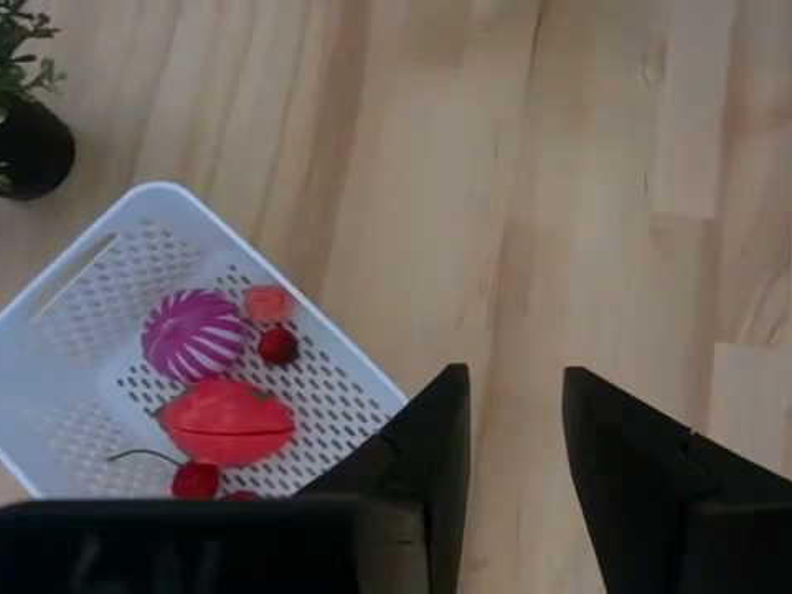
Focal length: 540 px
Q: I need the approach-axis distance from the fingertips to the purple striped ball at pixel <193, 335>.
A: Approximately 17.1 centimeters
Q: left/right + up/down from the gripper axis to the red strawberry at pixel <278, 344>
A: 12.2 centimeters left; 7.5 centimeters down
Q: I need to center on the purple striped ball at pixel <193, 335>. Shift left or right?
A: Left
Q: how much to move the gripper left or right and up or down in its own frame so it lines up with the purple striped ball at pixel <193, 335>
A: 16.1 centimeters left; 6.1 centimeters down
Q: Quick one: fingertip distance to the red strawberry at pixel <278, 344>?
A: Approximately 23.8 centimeters
